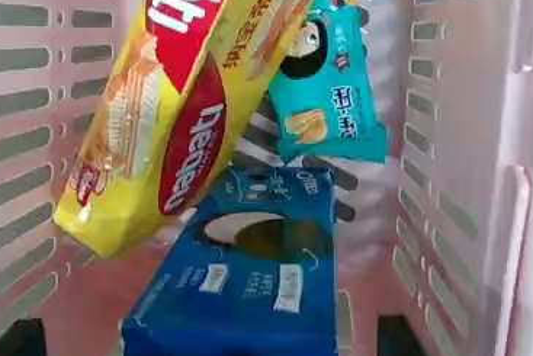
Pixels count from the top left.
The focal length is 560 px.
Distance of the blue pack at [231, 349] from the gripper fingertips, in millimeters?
The gap is 11 millimeters.

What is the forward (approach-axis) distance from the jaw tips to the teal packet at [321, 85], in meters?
0.125 meters more.

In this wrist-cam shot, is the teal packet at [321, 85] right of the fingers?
Yes.

